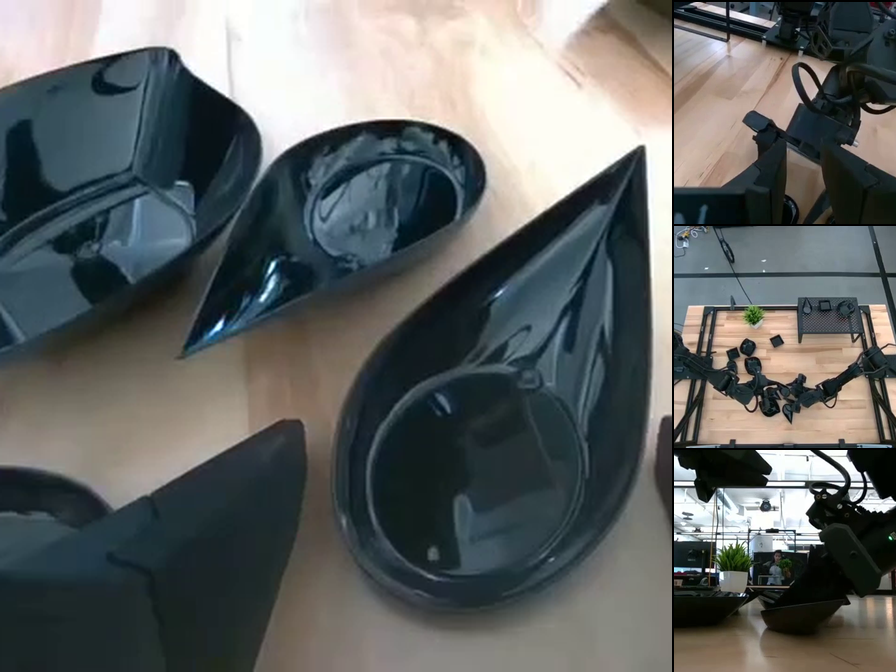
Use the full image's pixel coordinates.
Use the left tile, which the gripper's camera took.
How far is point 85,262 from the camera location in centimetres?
13.8

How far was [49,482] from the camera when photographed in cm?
10.4

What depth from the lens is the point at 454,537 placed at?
91 mm

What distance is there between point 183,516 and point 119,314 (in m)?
0.066

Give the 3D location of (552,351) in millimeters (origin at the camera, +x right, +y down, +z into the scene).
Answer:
(36, 3, 98)

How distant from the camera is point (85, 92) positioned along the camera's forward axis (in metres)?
0.156

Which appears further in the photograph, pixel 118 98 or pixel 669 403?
pixel 118 98

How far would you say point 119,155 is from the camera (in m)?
0.151

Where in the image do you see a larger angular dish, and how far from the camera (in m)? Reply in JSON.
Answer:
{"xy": [25, 187], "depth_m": 0.147}

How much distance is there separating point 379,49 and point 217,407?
0.143 meters

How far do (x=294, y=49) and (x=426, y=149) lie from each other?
88mm

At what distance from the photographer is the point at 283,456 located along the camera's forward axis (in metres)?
0.092

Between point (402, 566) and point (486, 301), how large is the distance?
45 millimetres

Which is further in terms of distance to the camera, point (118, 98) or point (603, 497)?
point (118, 98)

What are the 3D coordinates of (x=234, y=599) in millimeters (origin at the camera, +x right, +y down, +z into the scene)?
(-12, 33, 78)

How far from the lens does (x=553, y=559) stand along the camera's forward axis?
87 mm

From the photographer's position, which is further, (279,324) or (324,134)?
(324,134)

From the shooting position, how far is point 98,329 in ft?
0.452
